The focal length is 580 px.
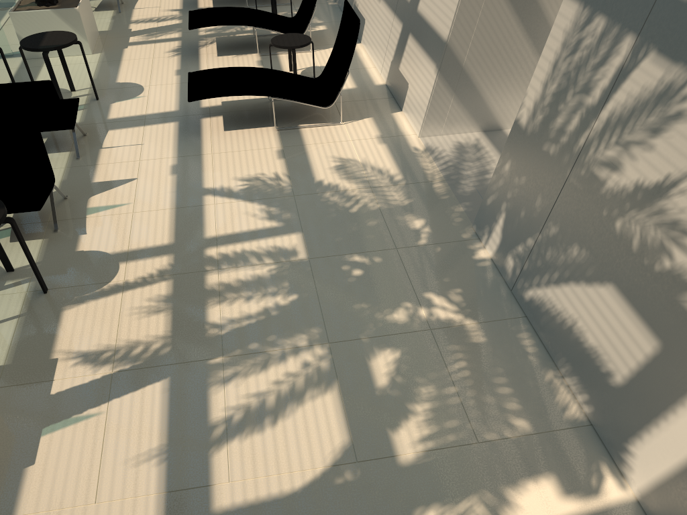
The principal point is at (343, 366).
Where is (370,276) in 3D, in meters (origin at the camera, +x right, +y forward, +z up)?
(0.23, 5.15, 0.79)

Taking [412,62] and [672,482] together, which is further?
[412,62]

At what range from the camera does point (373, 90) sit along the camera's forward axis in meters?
8.04

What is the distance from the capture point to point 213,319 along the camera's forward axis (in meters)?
4.77

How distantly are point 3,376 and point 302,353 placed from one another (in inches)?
88.1

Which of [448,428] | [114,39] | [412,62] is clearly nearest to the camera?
[448,428]

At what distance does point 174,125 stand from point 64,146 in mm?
1333

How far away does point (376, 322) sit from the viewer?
186 inches

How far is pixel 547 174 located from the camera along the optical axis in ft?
14.8

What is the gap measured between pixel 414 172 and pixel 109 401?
13.4 ft

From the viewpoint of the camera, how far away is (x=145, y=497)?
363 cm

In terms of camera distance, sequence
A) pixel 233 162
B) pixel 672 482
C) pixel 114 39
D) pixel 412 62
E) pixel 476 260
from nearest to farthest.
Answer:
pixel 672 482 → pixel 476 260 → pixel 233 162 → pixel 412 62 → pixel 114 39

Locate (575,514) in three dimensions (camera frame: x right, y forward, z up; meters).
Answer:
(1.39, 3.50, -0.89)

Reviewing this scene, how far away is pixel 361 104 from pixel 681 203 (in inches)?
211

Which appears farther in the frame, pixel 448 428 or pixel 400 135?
pixel 400 135

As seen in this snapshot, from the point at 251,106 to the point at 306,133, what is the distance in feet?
3.69

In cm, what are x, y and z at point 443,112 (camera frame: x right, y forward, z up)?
(117, 684, 297)

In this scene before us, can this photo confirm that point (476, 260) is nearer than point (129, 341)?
No

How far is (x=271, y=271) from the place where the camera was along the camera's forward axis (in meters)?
5.22

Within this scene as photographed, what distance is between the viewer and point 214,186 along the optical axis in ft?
20.6

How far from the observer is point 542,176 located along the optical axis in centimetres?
456

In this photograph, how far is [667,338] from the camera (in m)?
3.37

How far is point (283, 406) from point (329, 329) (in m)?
0.85
